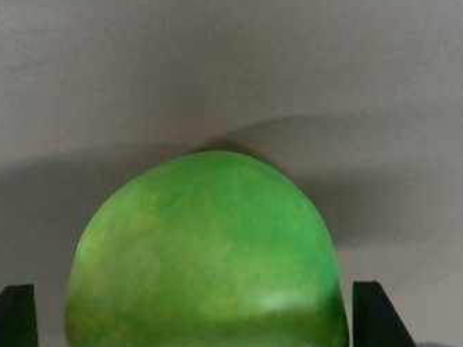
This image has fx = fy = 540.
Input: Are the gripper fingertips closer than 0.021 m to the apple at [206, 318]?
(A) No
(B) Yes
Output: A
